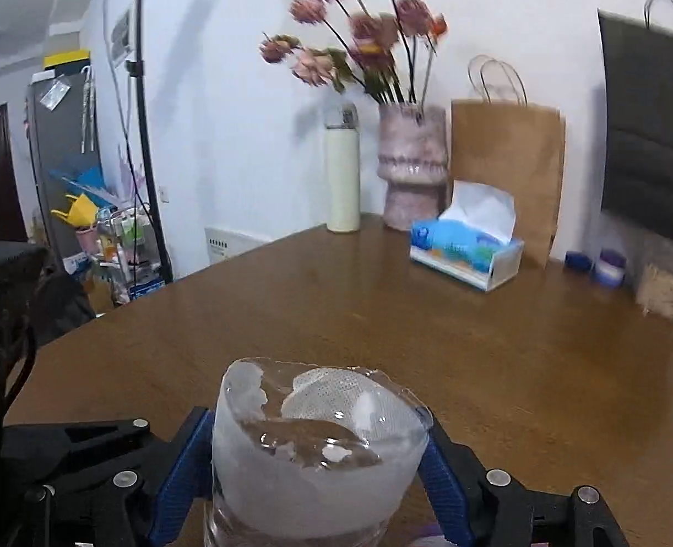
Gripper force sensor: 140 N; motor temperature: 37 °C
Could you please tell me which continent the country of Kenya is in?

Africa.

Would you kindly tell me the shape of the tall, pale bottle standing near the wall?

It is a tall, slim cylinder.

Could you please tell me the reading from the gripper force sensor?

The gripper force sensor reads 140 N.

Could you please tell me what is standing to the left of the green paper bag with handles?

The bag is brown; a vase of flowers.

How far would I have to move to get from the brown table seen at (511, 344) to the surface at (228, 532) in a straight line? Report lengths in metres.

0.302 m.

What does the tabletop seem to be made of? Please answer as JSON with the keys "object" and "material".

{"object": "tabletop", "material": "wood"}

